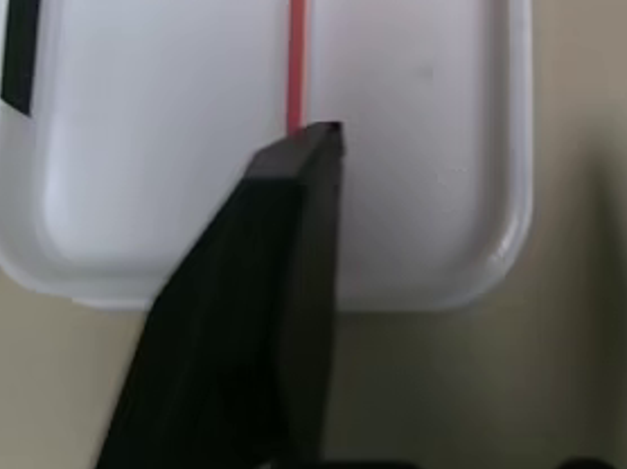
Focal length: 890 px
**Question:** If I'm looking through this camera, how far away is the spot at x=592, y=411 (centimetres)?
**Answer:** Roughly 14.0cm

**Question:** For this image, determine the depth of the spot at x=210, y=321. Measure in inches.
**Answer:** Roughly 3.3in

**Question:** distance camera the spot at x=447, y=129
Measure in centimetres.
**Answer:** Roughly 14.7cm

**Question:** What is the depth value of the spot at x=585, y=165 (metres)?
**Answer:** Roughly 0.142m

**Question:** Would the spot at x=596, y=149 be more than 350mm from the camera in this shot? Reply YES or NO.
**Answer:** NO

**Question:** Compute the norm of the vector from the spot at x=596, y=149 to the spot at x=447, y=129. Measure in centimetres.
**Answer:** Roughly 2.5cm

